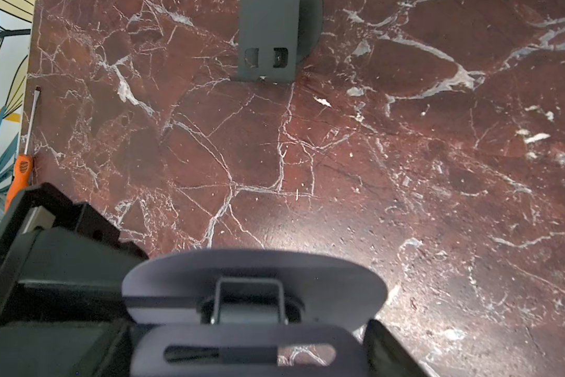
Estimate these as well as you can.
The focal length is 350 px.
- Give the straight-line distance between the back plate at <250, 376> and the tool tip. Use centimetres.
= 1.2
